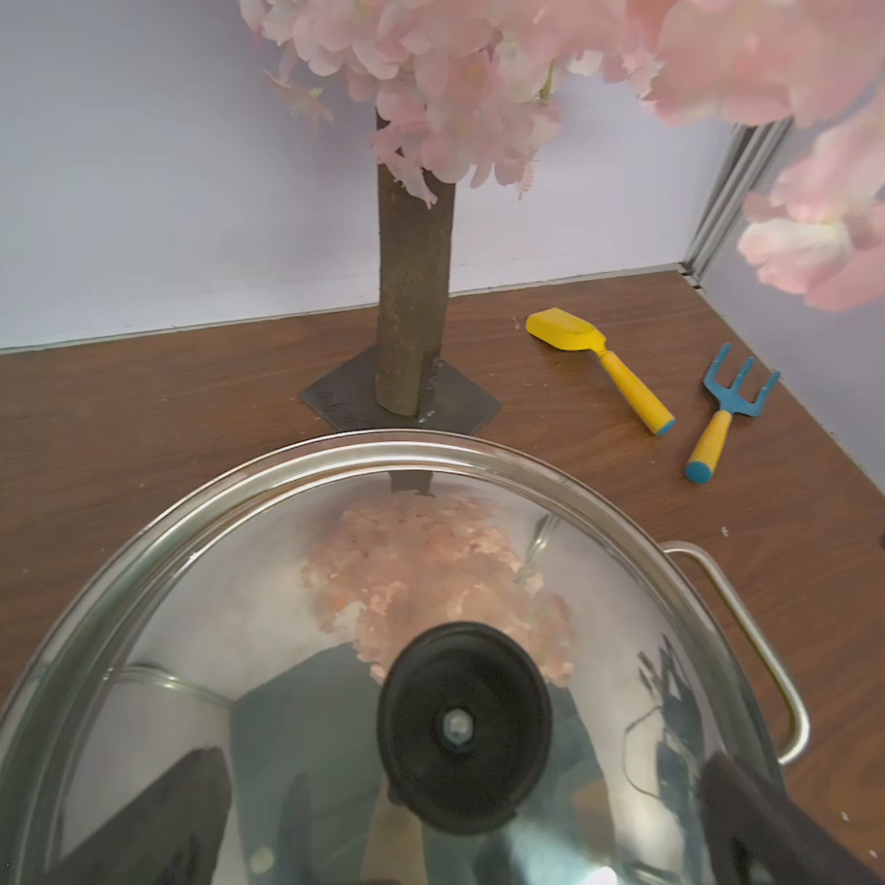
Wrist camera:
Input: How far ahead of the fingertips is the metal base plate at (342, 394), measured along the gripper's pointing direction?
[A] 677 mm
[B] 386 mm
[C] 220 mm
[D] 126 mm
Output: B
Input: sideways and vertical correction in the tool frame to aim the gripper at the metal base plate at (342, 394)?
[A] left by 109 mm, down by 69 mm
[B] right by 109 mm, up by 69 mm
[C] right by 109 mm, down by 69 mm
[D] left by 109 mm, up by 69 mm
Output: A
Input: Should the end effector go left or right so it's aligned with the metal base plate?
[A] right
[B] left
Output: B
